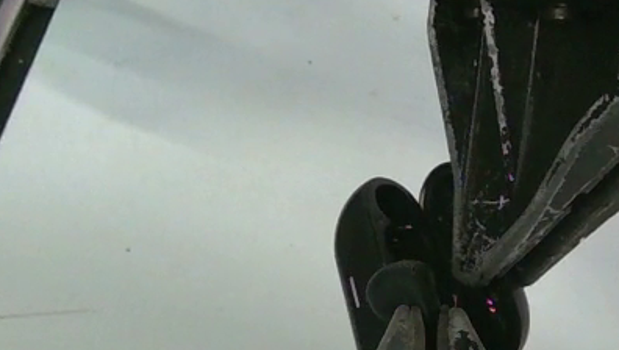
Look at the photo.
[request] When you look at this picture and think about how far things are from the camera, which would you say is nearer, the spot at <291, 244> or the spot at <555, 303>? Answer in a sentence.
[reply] Between the spot at <291, 244> and the spot at <555, 303>, the one that comes first in depth is the spot at <291, 244>.
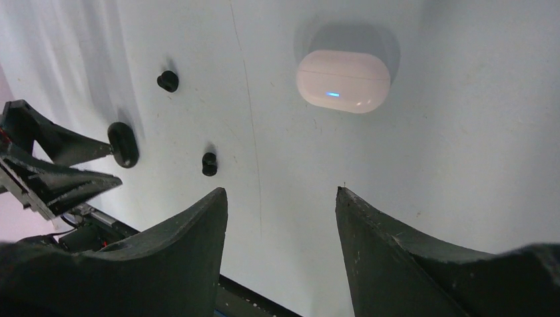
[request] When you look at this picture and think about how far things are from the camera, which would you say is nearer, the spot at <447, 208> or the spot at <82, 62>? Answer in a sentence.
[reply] Between the spot at <447, 208> and the spot at <82, 62>, the one that comes first in depth is the spot at <447, 208>.
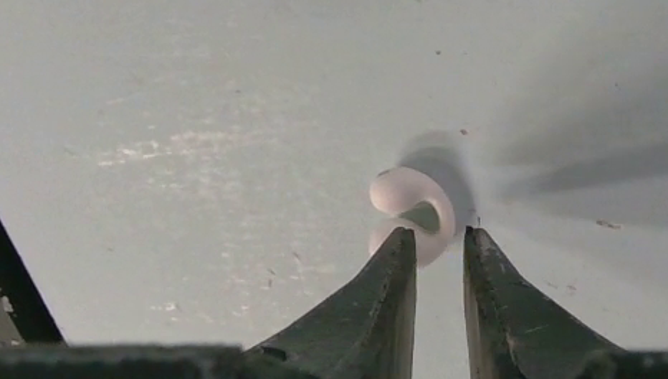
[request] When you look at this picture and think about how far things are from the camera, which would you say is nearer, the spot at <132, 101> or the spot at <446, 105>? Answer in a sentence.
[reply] Between the spot at <132, 101> and the spot at <446, 105>, the one that comes first in depth is the spot at <446, 105>.
